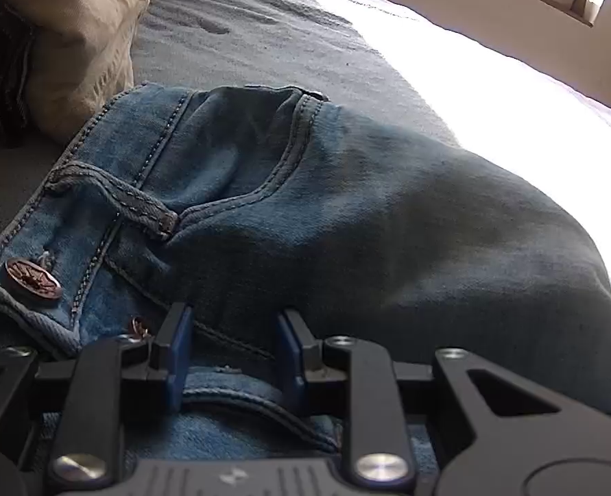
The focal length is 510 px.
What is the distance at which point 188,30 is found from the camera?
38.9cm

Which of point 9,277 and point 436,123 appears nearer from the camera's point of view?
point 9,277

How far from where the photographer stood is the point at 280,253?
0.532ft

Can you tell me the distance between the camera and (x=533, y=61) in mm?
1404

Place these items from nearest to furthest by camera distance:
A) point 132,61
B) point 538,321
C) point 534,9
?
point 538,321 → point 132,61 → point 534,9

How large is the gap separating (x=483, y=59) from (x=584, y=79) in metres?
1.00

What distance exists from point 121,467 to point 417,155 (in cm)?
16.5

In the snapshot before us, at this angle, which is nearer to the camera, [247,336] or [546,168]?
[247,336]

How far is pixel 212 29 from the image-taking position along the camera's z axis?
0.41 m

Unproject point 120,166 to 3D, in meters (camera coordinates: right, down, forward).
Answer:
(-0.068, -0.030, 0.180)

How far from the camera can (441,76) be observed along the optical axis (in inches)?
20.28

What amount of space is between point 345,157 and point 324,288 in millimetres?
57

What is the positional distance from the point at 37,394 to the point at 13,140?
0.16m

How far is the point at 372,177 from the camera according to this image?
18.9cm

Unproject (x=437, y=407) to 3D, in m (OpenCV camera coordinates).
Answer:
(0.024, 0.029, 0.088)

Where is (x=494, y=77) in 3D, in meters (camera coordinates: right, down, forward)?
(0.246, -0.209, 0.602)

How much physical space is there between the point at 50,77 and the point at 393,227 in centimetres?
15.5

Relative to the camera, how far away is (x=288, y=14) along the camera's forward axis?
0.53 metres

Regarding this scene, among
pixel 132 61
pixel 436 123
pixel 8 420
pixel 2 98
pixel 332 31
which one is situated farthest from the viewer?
pixel 332 31

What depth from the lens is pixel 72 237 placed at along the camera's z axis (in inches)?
5.98

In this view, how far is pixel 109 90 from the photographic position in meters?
0.24

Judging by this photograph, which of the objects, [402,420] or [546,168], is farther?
[546,168]

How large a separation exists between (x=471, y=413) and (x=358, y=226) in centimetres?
10.4
